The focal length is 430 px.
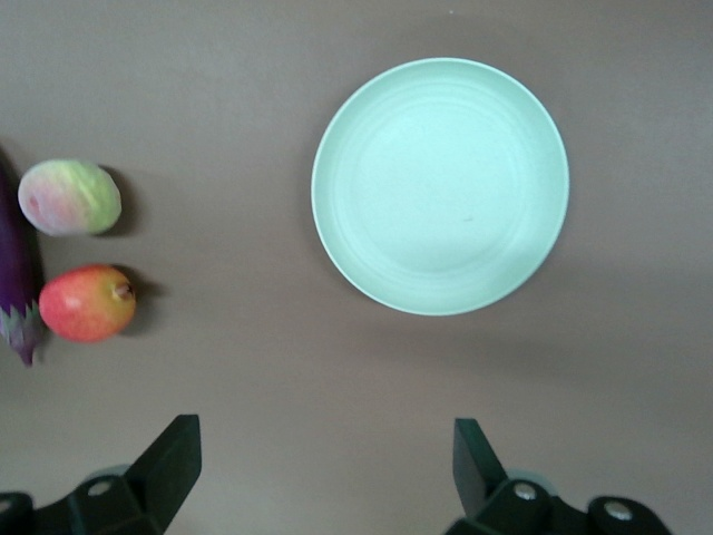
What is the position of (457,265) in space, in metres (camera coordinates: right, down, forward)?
(0.095, -0.003, 0.418)

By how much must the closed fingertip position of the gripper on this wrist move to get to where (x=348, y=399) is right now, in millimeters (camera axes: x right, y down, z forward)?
(-1, 82, 306)

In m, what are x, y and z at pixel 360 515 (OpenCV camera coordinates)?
(0.001, 0.291, 0.507)

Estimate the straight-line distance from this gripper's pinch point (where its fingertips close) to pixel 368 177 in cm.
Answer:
28.1

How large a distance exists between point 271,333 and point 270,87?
24.5 cm

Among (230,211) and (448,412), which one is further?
(448,412)

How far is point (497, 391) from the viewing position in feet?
1.48

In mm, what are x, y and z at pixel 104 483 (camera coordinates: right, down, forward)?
(-64, 53, 107)

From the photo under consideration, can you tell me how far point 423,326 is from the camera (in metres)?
0.44

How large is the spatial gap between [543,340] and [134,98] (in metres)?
0.47

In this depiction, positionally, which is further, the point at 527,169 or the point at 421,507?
the point at 421,507

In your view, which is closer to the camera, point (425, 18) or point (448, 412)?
point (425, 18)

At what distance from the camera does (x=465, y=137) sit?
1.277 feet

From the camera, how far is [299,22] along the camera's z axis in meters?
0.38

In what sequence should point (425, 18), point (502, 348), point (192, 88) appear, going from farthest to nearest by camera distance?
point (502, 348), point (192, 88), point (425, 18)

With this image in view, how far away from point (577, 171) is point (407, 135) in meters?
0.16

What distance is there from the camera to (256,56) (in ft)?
1.28

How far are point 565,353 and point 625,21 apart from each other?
30.4 cm

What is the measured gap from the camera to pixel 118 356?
0.48 m

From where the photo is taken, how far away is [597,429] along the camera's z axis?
17.81 inches

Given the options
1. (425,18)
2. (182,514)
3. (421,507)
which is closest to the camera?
(425,18)

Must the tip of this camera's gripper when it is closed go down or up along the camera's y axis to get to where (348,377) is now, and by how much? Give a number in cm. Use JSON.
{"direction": "down", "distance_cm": 5.6}

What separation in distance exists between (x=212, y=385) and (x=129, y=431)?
0.418ft

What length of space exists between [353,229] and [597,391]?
302 millimetres

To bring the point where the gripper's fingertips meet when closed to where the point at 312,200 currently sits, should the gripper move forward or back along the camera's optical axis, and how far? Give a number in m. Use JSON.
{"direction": "forward", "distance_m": 0.227}

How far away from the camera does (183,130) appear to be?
414mm

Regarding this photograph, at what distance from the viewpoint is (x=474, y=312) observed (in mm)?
433
